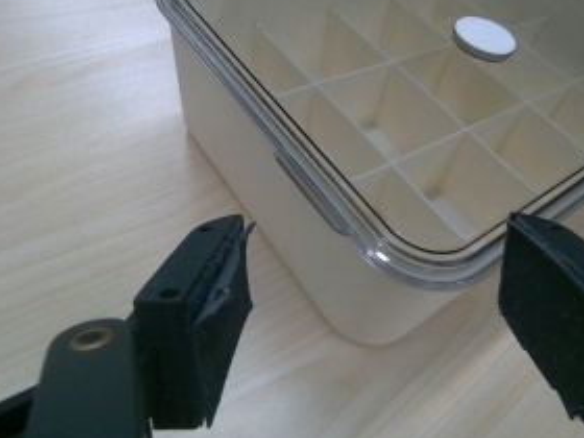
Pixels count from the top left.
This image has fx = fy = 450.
- From the white round disc at [484, 36], how far is the surface at [420, 430]? (in centimetres) Just the number.
= 20.3
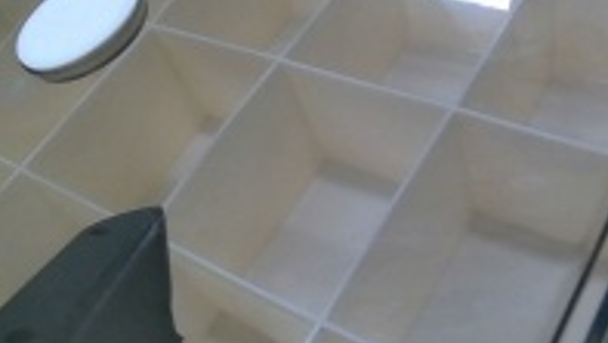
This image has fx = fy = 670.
- From the surface at [374, 338], how far is the lid at [319, 146]? (in centimetres) Just the number.
= 7.3
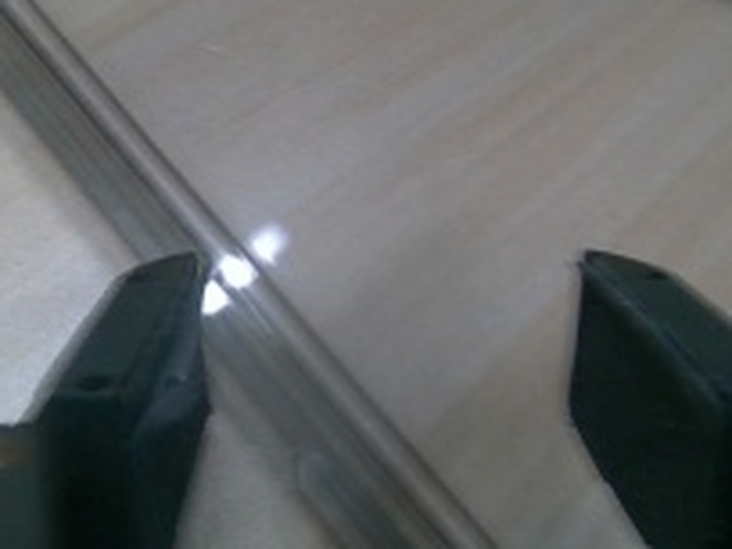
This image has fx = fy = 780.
- From the surface at [547, 141], how far is the surface at [360, 12]? (in centimetres) Just the number.
= 4.3
